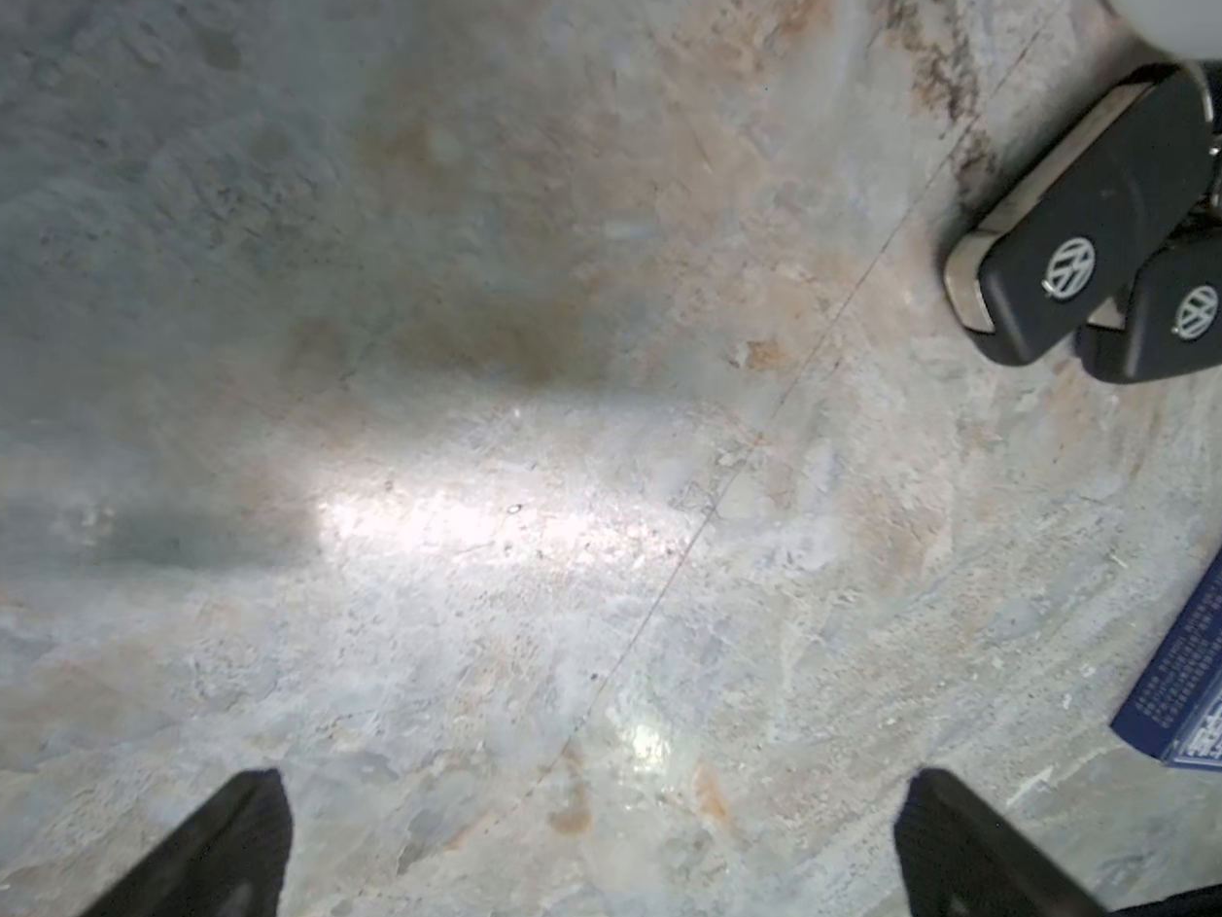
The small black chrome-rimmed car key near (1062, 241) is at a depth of 5.4 in.
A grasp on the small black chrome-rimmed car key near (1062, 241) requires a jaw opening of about 1.3 in.
